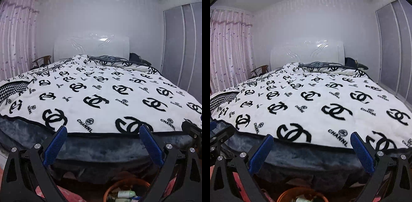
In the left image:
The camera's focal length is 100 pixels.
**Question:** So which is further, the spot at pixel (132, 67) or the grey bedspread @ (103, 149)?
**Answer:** the spot at pixel (132, 67)

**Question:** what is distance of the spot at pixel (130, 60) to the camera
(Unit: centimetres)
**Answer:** roughly 196.6cm

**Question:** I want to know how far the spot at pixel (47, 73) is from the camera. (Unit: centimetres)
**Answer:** roughly 70.8cm

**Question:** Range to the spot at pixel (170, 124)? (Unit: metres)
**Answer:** roughly 0.263m

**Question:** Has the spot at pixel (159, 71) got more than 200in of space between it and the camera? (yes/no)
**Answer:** no

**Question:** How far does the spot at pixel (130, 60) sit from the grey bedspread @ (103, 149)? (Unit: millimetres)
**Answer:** roughly 2135mm

